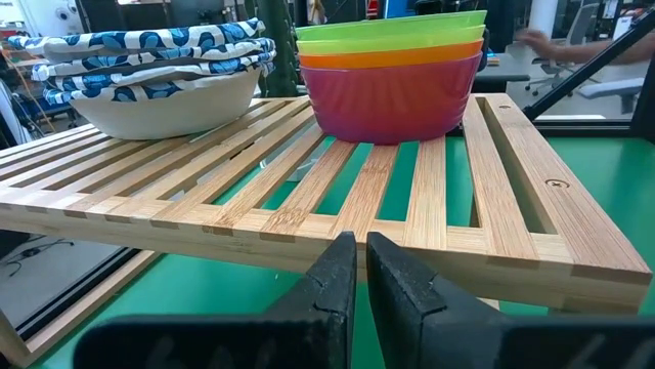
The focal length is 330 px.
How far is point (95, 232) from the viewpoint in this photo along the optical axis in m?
0.162

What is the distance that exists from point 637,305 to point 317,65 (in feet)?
0.574

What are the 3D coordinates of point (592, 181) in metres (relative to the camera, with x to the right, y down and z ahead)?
(0.411, -0.009, 0.515)

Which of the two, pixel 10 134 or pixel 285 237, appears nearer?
pixel 285 237

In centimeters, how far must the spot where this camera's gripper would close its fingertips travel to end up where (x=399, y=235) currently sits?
1.8

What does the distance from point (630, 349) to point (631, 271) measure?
0.082 metres

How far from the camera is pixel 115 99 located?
0.692 ft

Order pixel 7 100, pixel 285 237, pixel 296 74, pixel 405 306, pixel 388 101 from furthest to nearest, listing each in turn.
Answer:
pixel 7 100 > pixel 296 74 > pixel 388 101 > pixel 285 237 > pixel 405 306

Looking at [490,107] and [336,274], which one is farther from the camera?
[490,107]

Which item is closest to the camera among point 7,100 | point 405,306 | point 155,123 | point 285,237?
point 405,306

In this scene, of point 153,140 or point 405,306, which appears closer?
point 405,306

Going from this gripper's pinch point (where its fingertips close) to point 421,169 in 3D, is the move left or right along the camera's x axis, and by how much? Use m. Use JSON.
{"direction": "right", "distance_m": 0.035}

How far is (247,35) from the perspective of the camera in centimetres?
24.6

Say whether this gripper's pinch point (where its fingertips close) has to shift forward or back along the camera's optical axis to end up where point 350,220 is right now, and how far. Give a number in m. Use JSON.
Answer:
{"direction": "forward", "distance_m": 0.022}

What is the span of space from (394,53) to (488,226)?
0.102 m

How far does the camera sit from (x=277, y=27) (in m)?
0.516

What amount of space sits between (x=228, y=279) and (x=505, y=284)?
1.023 ft

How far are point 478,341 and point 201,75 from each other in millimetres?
234

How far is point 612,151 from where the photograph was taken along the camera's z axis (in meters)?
0.619

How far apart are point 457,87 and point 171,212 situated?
6.58 inches

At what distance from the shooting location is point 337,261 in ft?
0.267

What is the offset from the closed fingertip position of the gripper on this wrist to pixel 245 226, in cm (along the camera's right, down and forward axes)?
(-4.5, -0.4, 2.5)

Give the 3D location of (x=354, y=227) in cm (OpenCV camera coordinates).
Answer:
(0.9, 1.5, 12.7)

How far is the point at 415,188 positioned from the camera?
14.9cm

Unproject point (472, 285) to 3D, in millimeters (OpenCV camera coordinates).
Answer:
(48, 33, 113)

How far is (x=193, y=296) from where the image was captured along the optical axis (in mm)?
343

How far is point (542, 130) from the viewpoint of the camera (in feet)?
2.377
